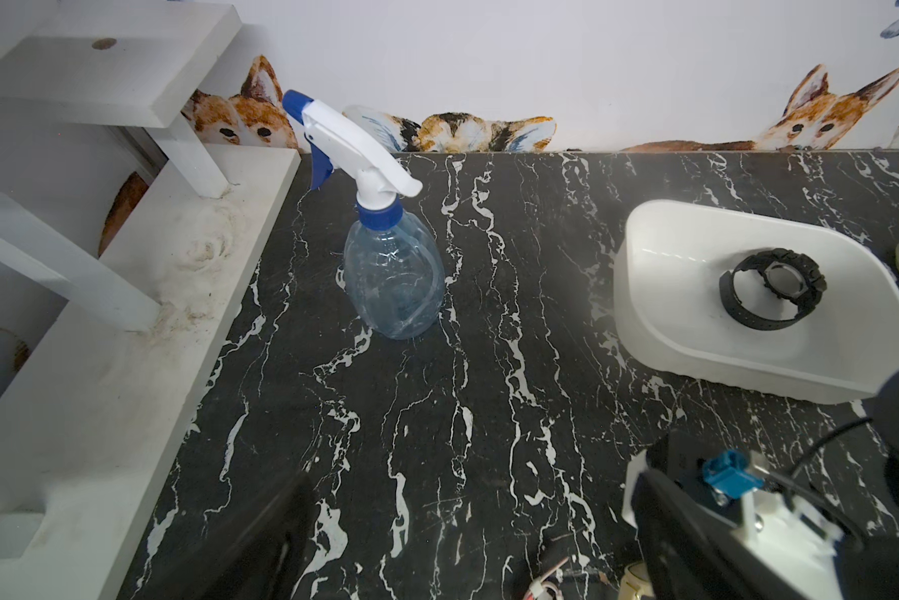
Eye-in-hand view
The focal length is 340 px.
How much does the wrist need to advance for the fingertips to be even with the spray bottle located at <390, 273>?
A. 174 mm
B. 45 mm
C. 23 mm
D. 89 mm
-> A.
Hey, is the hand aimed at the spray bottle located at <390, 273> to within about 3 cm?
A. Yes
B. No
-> B.
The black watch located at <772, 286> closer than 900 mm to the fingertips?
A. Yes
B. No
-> A.
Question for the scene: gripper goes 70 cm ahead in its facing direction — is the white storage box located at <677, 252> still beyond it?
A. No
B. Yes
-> A.
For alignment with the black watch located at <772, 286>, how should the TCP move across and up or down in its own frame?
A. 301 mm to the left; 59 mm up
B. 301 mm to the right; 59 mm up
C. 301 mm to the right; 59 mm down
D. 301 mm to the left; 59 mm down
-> C.
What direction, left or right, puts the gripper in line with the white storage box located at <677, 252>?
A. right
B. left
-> A.
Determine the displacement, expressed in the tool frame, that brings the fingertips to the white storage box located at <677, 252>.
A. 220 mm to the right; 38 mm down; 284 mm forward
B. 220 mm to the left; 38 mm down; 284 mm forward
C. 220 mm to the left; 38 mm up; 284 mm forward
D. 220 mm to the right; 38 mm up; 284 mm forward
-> A.
